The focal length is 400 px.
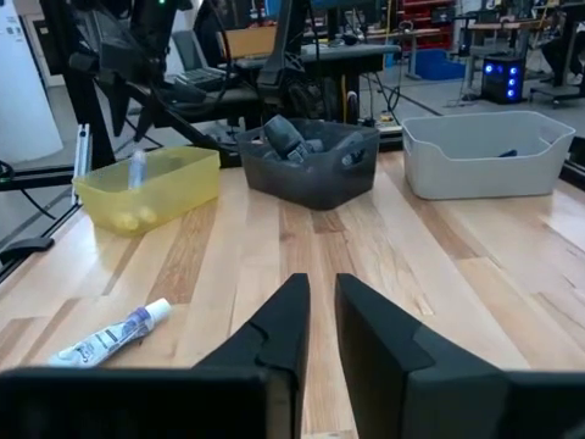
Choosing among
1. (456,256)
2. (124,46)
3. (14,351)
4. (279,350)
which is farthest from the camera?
(124,46)

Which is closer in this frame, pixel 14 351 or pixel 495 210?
pixel 14 351

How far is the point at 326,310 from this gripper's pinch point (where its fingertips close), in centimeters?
25.3

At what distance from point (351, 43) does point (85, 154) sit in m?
0.998

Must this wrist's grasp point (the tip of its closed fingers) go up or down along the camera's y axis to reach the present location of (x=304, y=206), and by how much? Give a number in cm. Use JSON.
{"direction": "up", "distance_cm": 3.7}

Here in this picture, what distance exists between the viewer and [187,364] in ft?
1.015

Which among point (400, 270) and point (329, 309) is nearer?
point (329, 309)

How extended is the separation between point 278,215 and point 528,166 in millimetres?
324

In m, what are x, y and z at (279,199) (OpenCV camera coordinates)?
(-0.019, -0.030, 0.589)

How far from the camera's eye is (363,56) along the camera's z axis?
116.3 centimetres

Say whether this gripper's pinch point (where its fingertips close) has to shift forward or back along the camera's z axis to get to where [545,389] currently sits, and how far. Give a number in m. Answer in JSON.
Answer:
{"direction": "back", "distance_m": 0.074}

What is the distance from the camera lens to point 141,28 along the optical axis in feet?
1.705

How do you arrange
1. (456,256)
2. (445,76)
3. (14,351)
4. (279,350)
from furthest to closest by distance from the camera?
(445,76), (456,256), (14,351), (279,350)

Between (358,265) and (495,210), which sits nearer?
(358,265)

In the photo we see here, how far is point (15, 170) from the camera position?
0.776m

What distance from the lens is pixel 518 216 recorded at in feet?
1.574

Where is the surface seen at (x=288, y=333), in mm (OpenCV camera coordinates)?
(-1, 20, 70)

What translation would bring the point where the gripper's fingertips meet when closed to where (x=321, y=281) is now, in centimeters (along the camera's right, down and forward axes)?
(2.0, 4.2, 28.6)

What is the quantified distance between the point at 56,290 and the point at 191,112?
753 millimetres

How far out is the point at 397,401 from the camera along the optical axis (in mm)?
62

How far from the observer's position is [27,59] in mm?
3733

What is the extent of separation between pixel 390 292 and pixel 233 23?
1.217 m

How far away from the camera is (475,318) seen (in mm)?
329

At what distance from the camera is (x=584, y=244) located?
1.359 feet

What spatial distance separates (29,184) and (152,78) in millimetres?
399

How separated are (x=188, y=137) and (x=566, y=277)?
0.595 meters

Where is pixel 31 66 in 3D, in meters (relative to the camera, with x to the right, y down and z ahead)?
(-2.538, -1.484, 3.771)
